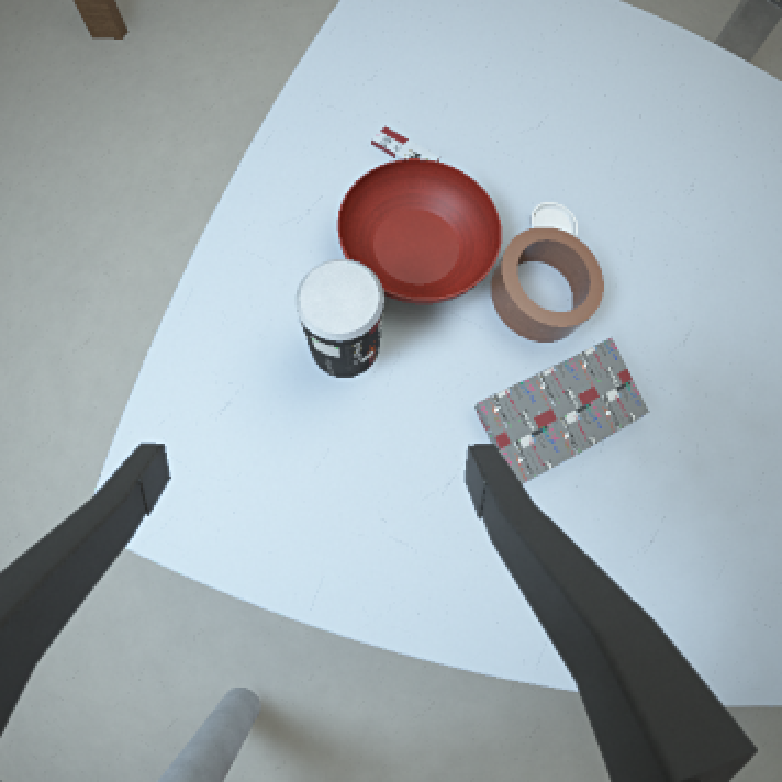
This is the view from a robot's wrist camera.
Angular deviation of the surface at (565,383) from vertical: 90 deg
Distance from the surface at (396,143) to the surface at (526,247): 19.6 centimeters
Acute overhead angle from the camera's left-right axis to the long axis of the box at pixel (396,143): 37 deg
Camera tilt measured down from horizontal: 77 deg
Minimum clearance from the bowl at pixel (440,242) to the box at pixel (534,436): 9.5 centimeters
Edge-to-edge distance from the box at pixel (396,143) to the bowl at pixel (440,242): 2.3 centimeters
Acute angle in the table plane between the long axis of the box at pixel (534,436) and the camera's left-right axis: 24 deg
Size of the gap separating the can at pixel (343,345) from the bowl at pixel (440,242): 1.7 centimeters
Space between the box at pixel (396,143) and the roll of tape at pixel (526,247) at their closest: 12.7 centimeters
